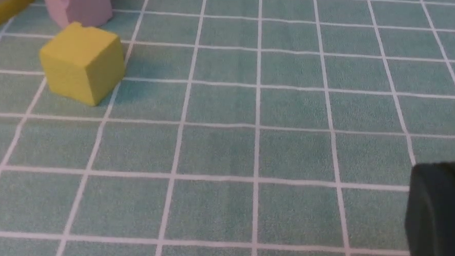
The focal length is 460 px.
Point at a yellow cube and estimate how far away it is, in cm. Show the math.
Pixel: (80, 57)
Edge pixels: (41, 48), (123, 77)
Apparent span = sqrt((123 - 41)**2 + (77 - 48)**2) = 87 px
Real span ~ 5.4 cm
Depth = focal length * real span / apparent span = 460 * 5.4 / 87 = 28.6 cm
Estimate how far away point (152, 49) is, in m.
0.354
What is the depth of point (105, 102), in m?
0.312
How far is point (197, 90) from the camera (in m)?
0.324
